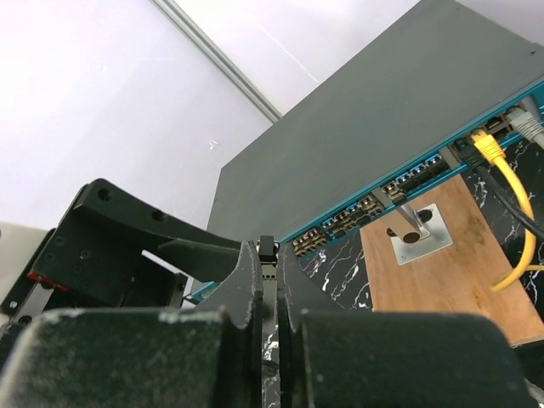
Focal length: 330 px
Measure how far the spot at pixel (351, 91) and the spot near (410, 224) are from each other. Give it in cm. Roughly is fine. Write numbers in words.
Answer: twenty-three centimetres
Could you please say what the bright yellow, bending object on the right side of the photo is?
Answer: It is a yellow network cable.
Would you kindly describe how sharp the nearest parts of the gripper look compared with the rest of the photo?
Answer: Blurry and out of focus.
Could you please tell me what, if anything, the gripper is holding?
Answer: The gripper is holding a small dark piece between its fingertips.
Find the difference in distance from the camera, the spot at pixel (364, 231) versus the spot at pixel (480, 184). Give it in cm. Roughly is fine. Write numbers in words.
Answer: eleven centimetres
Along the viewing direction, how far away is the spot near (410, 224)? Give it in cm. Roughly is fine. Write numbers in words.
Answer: fifty-three centimetres
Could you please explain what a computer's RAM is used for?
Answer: RAM temporarily holds the data and programs that a computer is actively using.
